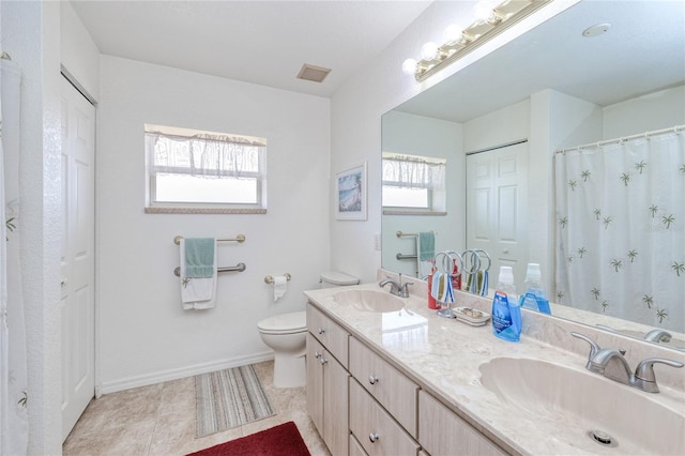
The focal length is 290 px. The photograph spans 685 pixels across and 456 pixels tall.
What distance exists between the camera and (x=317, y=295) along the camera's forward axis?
1.66 m

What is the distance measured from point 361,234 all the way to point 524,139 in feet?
4.21

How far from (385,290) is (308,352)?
1.89 ft

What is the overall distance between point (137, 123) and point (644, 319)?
284 centimetres

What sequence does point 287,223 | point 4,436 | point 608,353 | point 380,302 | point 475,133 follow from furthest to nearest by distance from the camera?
point 287,223
point 380,302
point 475,133
point 4,436
point 608,353

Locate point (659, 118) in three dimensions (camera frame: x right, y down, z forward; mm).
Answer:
(869, -300, 804)

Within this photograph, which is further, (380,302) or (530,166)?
(380,302)

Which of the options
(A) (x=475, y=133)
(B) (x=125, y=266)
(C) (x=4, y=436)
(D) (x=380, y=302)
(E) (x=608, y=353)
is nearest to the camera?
(E) (x=608, y=353)

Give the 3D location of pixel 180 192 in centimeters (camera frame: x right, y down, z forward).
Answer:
(-126, -28, 229)

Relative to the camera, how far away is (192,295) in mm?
2191

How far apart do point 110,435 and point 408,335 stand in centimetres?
181

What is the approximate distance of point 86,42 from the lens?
1.75m

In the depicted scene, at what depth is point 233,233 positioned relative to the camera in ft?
7.86

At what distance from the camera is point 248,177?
8.10 feet

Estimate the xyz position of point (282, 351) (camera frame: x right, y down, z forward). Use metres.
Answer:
(-0.43, 0.88, 2.09)

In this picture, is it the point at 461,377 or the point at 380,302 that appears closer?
the point at 461,377

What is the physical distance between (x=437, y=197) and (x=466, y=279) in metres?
0.47

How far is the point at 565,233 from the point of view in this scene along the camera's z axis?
1.05 metres

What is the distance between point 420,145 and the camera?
5.60 ft

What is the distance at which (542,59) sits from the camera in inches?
43.6

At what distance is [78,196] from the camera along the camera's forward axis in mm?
1710

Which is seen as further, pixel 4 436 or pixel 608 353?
pixel 4 436

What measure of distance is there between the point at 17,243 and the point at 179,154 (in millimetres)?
1420
